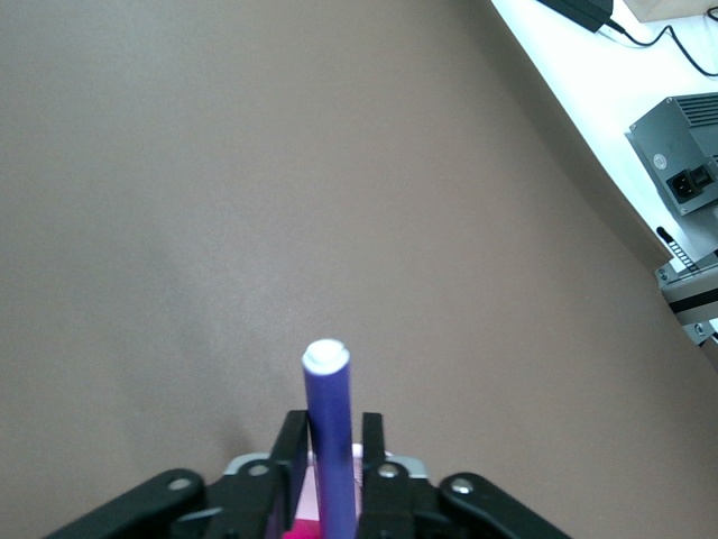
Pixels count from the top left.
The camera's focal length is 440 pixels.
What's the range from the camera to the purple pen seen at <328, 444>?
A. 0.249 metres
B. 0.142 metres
B
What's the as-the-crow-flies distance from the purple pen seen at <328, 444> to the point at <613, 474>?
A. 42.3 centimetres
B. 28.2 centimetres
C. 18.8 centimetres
B
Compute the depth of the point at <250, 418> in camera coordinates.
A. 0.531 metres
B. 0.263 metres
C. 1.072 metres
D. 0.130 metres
B
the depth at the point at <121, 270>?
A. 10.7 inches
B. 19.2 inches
A
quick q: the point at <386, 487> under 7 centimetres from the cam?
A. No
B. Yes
A
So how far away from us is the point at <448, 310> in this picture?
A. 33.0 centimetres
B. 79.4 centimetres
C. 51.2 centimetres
A
